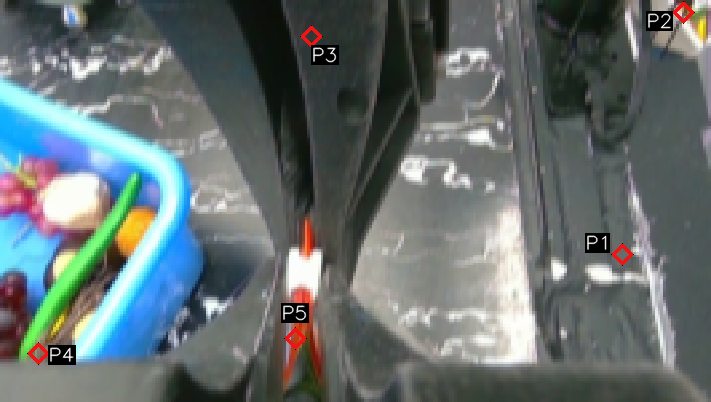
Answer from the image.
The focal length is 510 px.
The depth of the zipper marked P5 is 13.3 cm.
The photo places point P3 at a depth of 10.6 cm.
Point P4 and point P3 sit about 28.8 cm from each other.
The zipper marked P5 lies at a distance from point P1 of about 32.2 cm.
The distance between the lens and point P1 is 38.0 cm.
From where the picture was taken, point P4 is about 28.8 cm away.
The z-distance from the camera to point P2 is 44.3 cm.
